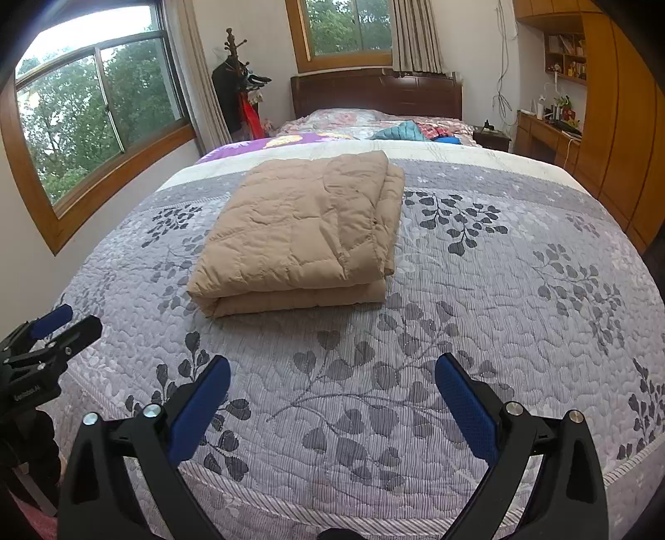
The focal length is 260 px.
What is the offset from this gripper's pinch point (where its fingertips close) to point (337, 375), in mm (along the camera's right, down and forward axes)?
(3, 49, 97)

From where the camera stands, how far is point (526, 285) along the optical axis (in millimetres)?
261

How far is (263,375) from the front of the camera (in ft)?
0.766

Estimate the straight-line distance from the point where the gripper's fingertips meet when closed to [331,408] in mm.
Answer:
106

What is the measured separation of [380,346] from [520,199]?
0.437m

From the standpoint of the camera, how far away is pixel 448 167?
1.649ft

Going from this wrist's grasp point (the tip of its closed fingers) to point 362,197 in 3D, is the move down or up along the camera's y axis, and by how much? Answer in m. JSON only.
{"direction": "up", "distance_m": 0.125}

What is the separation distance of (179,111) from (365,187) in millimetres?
2303

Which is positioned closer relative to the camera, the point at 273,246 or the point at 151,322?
the point at 273,246

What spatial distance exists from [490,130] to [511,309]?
2.783m

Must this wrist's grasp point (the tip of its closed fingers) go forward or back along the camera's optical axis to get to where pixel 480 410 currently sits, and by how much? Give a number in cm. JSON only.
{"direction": "back", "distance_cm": 6.0}

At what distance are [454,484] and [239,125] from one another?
8.918ft

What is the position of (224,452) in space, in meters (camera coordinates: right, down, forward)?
(-0.100, 0.155, 0.180)

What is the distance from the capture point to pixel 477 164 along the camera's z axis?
51.3cm

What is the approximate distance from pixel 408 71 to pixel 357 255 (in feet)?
9.197

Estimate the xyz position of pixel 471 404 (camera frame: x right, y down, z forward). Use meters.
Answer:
(0.050, 0.044, 0.076)

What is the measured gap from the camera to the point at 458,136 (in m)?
1.679

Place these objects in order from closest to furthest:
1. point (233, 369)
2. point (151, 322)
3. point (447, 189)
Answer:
point (233, 369), point (151, 322), point (447, 189)

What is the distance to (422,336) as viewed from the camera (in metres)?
0.240

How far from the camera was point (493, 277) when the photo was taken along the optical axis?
278mm

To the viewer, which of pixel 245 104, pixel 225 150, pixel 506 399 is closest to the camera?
pixel 506 399

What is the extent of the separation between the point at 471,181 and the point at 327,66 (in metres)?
2.707

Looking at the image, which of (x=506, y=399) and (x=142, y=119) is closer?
(x=506, y=399)

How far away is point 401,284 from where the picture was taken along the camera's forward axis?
28.9cm

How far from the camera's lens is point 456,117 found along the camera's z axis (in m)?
2.045

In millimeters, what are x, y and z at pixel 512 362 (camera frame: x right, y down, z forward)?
(182, 80, 204)
